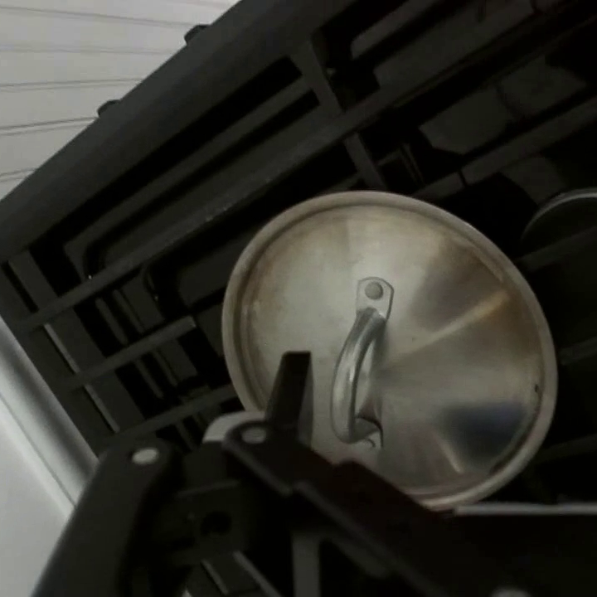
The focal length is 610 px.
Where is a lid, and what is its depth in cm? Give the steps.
Location: (371, 284)
Opposite edges: (247, 247), (545, 434)
Apparent size = sqrt((545 - 247)**2 + (434 - 247)**2) = 352 px
Actual size ~ 17.8 cm
Depth = focal length * actual size / apparent size = 610 * 17.8 / 352 = 30.8 cm
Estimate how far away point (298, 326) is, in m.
0.34
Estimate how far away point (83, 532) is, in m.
0.09
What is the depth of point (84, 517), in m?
0.09
